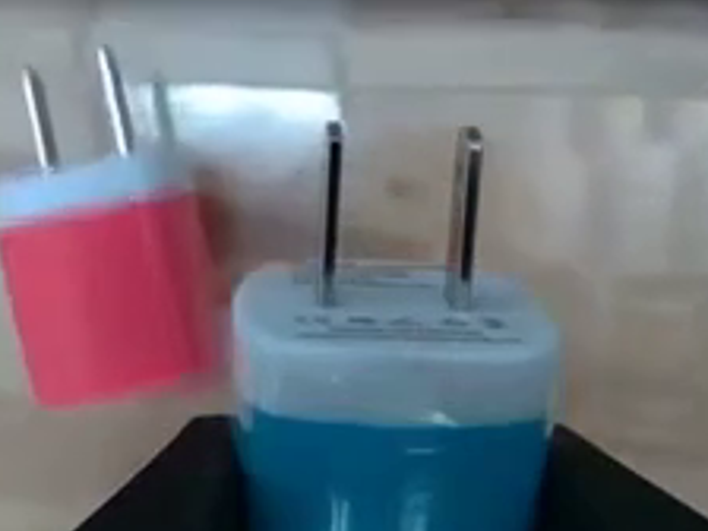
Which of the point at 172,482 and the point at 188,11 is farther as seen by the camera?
the point at 188,11

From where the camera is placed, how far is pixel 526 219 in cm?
17.6

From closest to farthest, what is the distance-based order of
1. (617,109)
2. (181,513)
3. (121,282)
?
1. (181,513)
2. (121,282)
3. (617,109)

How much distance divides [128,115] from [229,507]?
0.106 meters

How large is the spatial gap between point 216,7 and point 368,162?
3.7 cm

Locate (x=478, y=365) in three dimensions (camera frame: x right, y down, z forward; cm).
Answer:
(1.0, 0.9, 8.8)

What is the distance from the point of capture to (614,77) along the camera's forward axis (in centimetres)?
17.4

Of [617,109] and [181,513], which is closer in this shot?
[181,513]

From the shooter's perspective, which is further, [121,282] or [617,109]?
[617,109]

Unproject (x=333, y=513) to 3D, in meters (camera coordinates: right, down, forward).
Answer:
(-0.002, 0.021, 0.088)

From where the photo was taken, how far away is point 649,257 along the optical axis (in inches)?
6.91

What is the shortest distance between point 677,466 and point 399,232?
6.2 centimetres

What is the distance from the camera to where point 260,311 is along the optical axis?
0.318 ft

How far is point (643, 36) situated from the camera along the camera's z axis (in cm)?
17.3

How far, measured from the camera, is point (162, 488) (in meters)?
0.086

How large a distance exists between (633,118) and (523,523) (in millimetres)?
99

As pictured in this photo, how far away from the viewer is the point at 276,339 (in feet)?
0.295

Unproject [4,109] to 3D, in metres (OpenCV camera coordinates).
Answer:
(-0.062, -0.028, 0.179)

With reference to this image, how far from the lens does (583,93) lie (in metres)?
0.174

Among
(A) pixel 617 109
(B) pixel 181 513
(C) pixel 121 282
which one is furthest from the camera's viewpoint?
(A) pixel 617 109

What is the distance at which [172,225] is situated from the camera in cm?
14.8

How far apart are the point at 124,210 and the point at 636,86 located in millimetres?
87

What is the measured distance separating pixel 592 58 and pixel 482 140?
0.022 metres
